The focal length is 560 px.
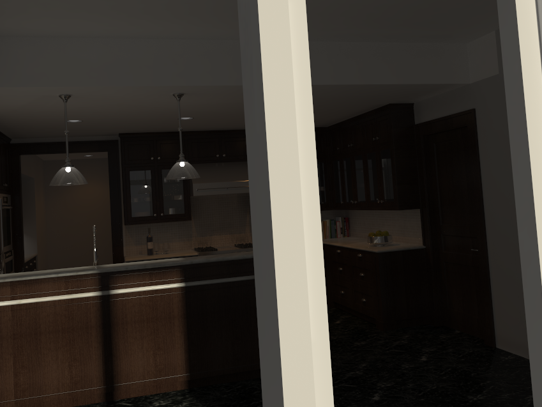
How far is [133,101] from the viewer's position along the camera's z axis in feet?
17.6

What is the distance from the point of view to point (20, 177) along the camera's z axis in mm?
7639

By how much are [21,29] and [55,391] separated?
9.35 feet

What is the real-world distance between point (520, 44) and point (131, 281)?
13.1 feet

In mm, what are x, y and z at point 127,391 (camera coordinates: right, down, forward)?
(-1195, 1556, 4810)

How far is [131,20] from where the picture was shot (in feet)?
13.8

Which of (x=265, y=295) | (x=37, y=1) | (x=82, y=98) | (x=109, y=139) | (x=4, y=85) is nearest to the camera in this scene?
(x=265, y=295)

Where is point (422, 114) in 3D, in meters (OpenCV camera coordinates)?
(1.76, -1.03, 6.46)

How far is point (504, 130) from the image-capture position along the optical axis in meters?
5.17

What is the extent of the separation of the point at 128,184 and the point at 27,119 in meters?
1.88

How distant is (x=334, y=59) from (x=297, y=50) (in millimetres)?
4177

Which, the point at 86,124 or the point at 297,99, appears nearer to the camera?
the point at 297,99

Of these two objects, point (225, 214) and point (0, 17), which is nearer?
point (0, 17)

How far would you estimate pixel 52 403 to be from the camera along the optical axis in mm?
4651

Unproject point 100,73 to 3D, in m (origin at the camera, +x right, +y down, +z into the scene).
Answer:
(-1.41, -1.07, 4.61)

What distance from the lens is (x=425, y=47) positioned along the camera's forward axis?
17.9 feet

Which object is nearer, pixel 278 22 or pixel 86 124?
pixel 278 22

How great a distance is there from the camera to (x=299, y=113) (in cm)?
117

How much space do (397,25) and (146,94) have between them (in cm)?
232

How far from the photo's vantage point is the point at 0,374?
14.7 feet

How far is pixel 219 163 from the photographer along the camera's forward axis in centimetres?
799

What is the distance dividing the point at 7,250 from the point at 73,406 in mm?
3042

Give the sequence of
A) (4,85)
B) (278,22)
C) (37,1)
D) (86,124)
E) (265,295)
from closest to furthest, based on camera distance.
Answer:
(278,22) → (265,295) → (37,1) → (4,85) → (86,124)
